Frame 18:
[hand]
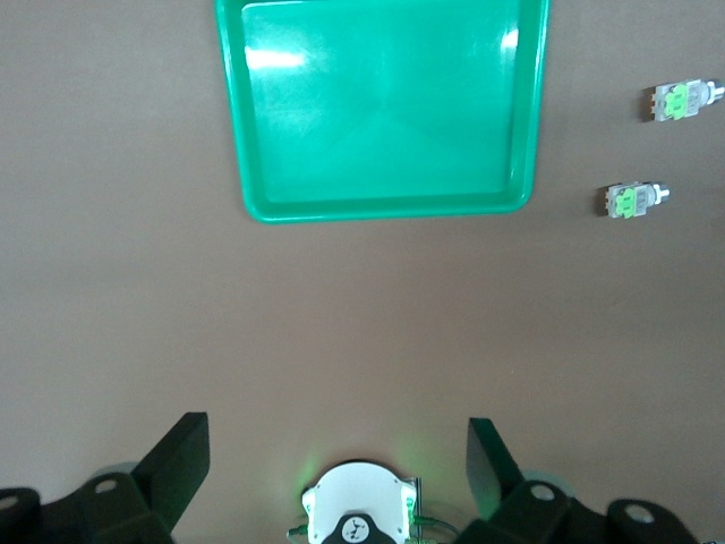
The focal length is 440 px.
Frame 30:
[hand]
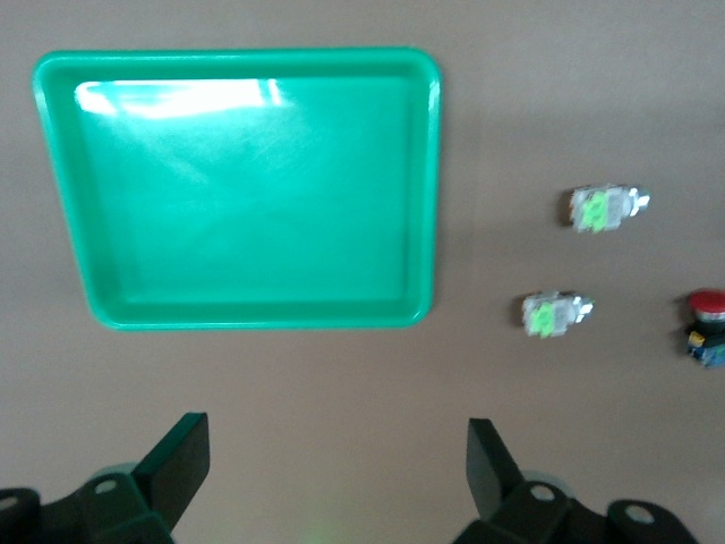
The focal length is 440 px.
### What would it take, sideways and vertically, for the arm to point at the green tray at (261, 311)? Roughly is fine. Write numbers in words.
left by ten centimetres, up by zero centimetres

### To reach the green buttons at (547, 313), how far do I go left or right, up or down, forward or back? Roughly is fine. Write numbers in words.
right by nineteen centimetres, up by zero centimetres, forward by twenty-eight centimetres

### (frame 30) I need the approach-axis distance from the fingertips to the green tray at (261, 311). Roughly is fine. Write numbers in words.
twenty-eight centimetres

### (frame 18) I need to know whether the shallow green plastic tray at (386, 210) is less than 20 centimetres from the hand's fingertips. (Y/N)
N

